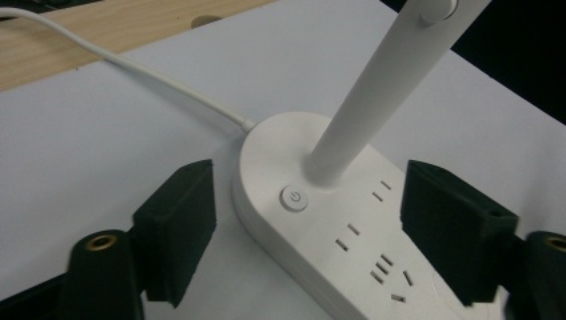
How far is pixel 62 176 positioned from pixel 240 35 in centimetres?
19.7

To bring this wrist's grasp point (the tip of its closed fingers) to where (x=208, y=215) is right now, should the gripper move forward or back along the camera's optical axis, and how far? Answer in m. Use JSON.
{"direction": "back", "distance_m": 0.021}

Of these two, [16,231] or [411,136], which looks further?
[411,136]

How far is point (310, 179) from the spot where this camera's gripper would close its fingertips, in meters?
0.058

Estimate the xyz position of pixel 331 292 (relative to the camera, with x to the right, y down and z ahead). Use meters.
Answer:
(0.025, 0.068, 0.149)

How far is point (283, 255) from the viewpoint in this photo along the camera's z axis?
160 mm

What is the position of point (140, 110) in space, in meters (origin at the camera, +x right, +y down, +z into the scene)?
(-0.101, -0.036, 0.205)

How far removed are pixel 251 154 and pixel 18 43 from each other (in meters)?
0.225

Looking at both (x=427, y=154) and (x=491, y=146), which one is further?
(x=491, y=146)

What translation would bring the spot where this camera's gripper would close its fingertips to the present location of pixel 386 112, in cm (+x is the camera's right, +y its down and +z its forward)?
(3.4, -2.8, 1.0)

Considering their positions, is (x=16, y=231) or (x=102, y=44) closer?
(x=16, y=231)

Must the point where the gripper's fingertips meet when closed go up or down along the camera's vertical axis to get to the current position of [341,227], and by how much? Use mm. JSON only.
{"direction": "down", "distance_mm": 30}

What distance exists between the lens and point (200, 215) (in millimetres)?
86

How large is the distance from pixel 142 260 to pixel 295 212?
101mm

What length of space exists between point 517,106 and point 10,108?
0.497m

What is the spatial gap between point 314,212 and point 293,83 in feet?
0.470

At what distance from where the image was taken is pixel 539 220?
0.255 meters

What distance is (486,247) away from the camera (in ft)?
0.219

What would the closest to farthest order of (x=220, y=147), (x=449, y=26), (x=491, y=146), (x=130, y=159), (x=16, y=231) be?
(x=449, y=26)
(x=16, y=231)
(x=130, y=159)
(x=220, y=147)
(x=491, y=146)

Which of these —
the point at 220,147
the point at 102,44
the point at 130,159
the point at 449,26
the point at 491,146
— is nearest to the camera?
the point at 449,26

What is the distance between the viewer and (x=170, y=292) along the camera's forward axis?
6.9 cm

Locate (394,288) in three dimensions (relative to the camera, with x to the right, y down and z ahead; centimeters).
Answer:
(5.8, 6.7, 15.1)

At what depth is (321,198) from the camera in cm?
16.9

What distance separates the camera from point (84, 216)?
15.8cm

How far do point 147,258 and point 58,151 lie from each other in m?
0.151

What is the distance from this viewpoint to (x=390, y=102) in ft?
0.389

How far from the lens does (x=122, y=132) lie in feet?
0.628
